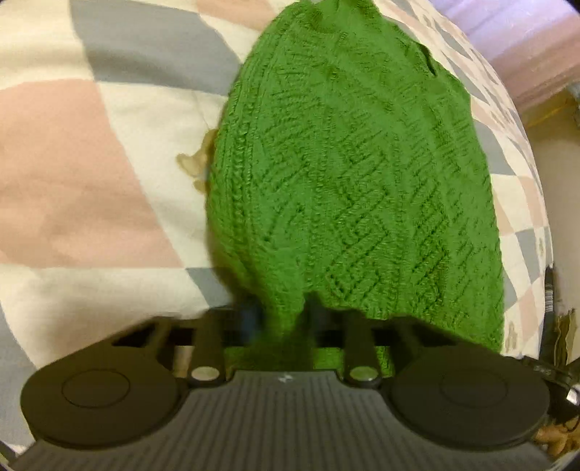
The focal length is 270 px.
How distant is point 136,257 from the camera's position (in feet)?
0.458

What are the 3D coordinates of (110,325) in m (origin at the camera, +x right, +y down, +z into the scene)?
(-0.097, 0.051, 0.122)

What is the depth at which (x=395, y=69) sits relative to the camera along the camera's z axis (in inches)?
12.81

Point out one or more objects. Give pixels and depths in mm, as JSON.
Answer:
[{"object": "green knit garment", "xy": [348, 174], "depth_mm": 217}, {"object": "patchwork bedspread", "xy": [73, 174], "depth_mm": 124}]

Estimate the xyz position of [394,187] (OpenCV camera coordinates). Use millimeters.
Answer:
(100, -42, 236)

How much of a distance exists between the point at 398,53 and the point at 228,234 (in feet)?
1.385

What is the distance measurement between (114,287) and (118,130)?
9.7 centimetres

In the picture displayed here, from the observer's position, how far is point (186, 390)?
2.21 inches

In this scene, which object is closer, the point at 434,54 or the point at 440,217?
the point at 440,217

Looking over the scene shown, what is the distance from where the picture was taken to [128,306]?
131mm

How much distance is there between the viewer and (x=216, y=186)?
15.2 centimetres

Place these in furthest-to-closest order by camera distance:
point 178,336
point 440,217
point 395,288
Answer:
point 440,217 > point 395,288 > point 178,336

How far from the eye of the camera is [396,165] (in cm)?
24.8

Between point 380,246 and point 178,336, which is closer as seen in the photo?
point 178,336

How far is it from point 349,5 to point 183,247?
1.469ft

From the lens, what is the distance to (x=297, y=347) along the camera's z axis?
126mm

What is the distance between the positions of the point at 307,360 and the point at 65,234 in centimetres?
15.2

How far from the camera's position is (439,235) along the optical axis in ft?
0.799
